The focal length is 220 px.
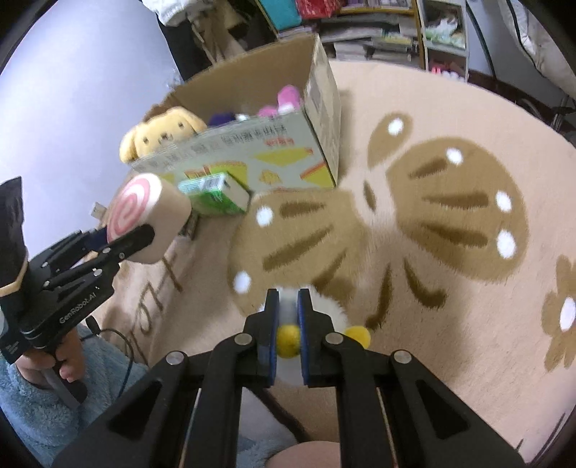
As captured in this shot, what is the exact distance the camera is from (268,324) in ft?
0.274

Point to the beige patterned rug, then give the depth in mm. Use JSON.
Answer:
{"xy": [450, 216], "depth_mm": 160}

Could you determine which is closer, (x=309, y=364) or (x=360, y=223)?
(x=309, y=364)

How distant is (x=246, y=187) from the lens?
0.817ft

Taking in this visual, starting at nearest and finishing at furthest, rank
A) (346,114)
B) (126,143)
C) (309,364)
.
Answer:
(309,364) → (126,143) → (346,114)

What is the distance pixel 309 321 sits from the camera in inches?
3.32

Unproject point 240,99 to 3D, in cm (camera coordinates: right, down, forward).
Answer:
(-6.8, -20.3, 27.2)

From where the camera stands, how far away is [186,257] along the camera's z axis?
0.878 ft

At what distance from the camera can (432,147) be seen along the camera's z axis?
18.7cm

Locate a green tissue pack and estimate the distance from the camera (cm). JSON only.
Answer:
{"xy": [216, 194], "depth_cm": 21.6}

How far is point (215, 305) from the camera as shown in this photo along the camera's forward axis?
0.226 m

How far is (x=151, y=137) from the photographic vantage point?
0.684 feet

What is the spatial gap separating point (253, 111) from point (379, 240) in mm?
261

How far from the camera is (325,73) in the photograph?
0.169m

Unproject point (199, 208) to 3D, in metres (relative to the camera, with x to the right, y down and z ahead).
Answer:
(-0.104, -0.036, 0.250)

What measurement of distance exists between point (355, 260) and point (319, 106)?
5.24 inches

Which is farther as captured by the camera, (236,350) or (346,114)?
(346,114)

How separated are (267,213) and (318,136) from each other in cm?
10.9

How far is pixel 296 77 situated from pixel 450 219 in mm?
235
